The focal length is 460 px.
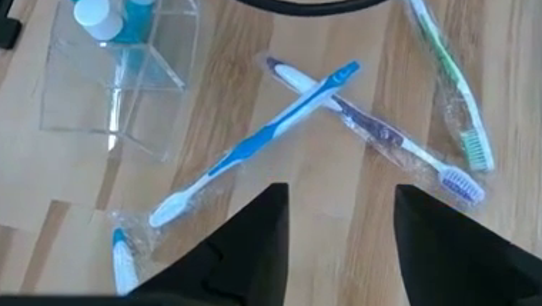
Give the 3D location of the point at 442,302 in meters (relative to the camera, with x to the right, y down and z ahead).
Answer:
(0.029, 0.025, 0.077)

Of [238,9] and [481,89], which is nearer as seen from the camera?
[481,89]

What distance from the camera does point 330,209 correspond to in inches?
12.94

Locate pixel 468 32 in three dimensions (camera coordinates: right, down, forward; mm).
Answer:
(154, -94, 345)

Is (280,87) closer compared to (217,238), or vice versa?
(217,238)

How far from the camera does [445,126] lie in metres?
0.331

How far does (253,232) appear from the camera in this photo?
79 mm

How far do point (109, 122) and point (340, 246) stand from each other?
20.0 centimetres

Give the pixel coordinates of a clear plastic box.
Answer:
(120, 79)

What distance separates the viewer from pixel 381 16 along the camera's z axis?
35.8 centimetres

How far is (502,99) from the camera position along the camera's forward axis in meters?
0.330

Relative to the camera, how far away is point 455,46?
1.129 ft

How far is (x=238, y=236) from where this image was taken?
0.254ft

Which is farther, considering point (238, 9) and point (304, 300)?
point (238, 9)

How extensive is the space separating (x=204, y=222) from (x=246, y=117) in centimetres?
8.2

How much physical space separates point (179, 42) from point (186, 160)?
9.9cm

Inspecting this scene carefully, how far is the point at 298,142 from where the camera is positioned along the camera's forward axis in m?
0.343

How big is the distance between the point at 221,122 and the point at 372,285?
6.28 inches
